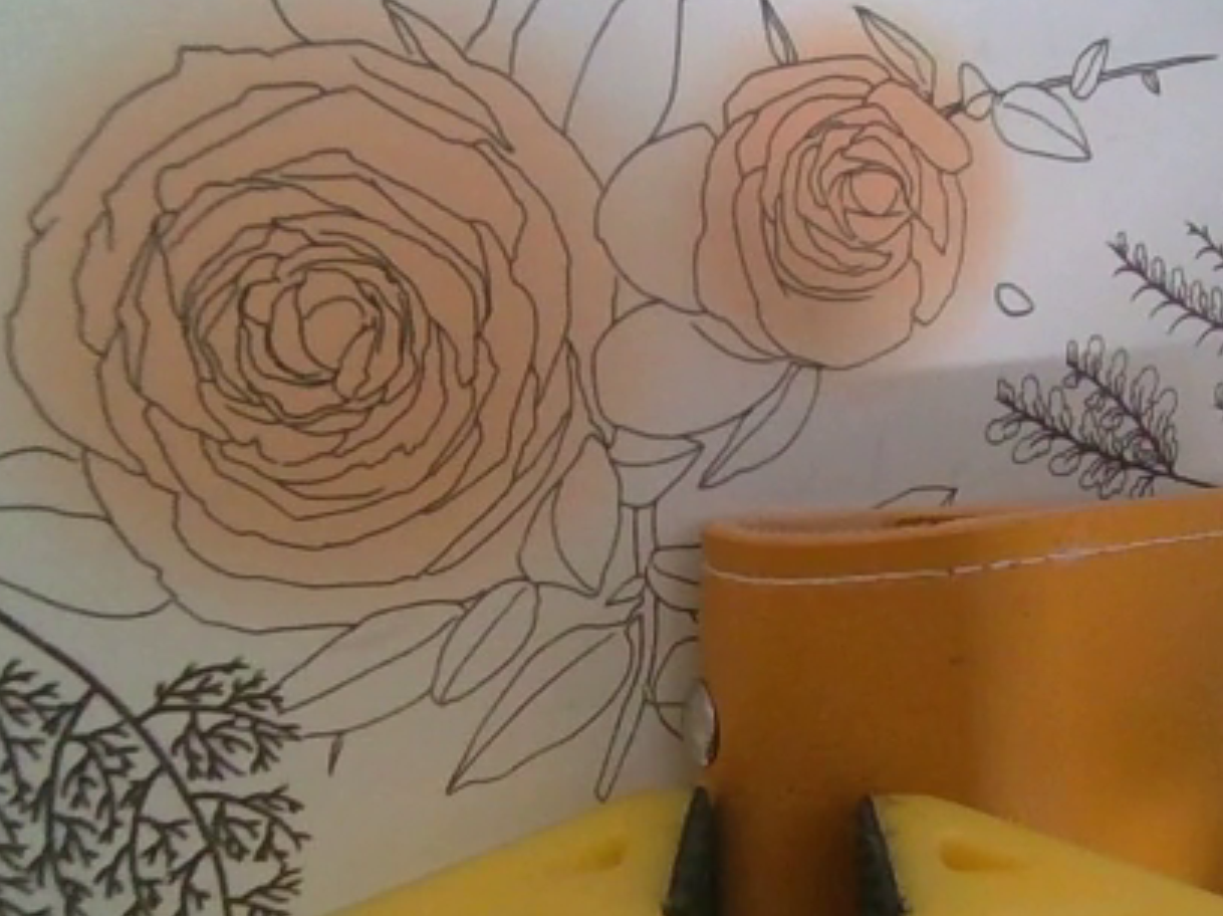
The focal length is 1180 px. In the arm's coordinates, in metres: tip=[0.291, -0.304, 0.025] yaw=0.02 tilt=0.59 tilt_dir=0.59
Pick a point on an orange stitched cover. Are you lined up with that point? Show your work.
Orange stitched cover: at (1164, 685)
Spot straight below the gripper: (786, 847)
Gap right in the picture ≈ 0.035 m
Gap up in the picture ≈ 0.009 m
Picture right, in the arm's axes = (cos(yaw), sin(yaw)) = (cos(0.02), sin(0.02)) = (1.000, 0.020)
Picture up, in the arm's axes = (-sin(yaw), cos(yaw)) = (-0.020, 1.000)
Move = gap right × picture right + gap up × picture up = 0.035 × (1.000, 0.020) + 0.009 × (-0.020, 1.000) = (0.035, 0.010) m
Goal = tip + move = (0.291, -0.304) + (0.035, 0.010) = (0.326, -0.294) m
Distance to move = √(0.035² + 0.010²) = 0.036 m
Lined up (within 0.02 m)? 0.036 ≥ 0.02, so no
